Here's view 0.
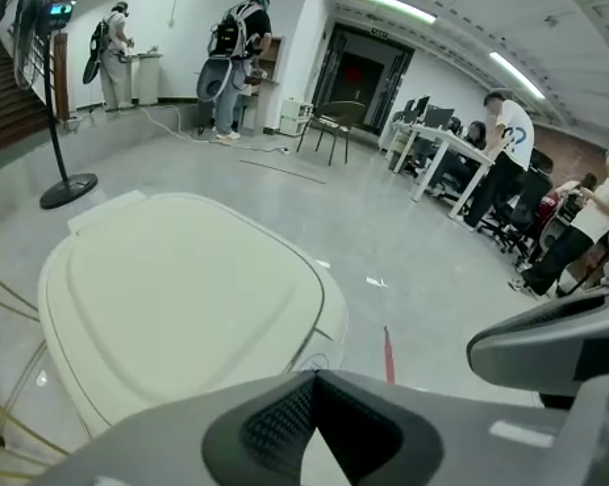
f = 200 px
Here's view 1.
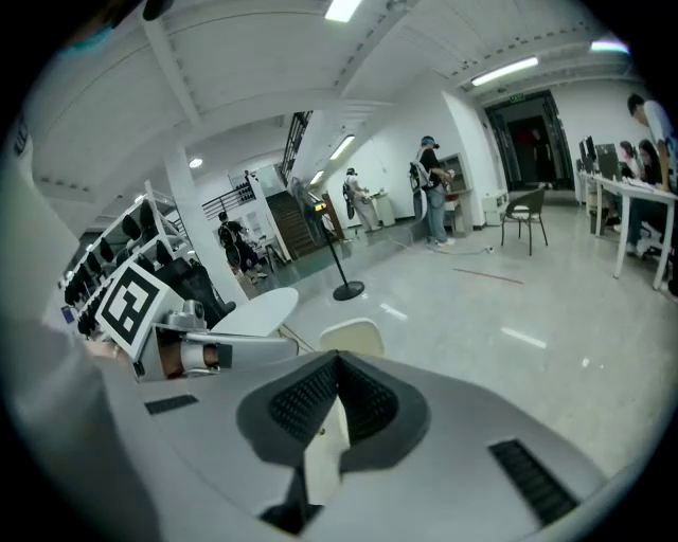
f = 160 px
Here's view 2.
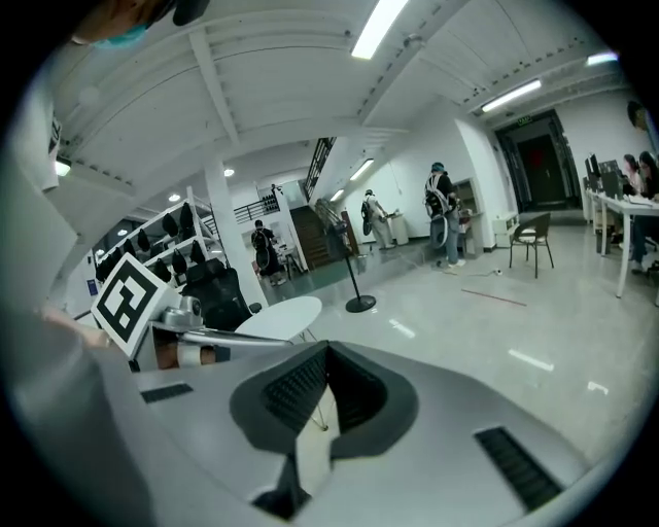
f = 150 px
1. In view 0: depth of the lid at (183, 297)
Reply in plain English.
Roughly 0.12 metres.
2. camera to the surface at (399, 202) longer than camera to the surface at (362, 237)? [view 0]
yes
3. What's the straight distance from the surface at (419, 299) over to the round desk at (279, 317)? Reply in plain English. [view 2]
Just about 1.55 metres.
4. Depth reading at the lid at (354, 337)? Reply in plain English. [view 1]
Estimated at 0.43 metres.
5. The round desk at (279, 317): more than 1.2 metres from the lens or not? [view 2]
no
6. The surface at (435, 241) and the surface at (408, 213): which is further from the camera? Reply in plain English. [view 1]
The surface at (408, 213) is farther.
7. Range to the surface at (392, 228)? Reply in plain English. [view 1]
The surface at (392, 228) sits about 3.16 metres away.
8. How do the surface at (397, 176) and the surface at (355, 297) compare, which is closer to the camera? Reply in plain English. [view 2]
Looks like the surface at (355, 297).
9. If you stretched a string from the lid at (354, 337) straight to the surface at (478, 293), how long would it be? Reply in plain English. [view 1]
It's about 1.26 metres.
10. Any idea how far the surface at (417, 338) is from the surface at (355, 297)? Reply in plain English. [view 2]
1.14 metres
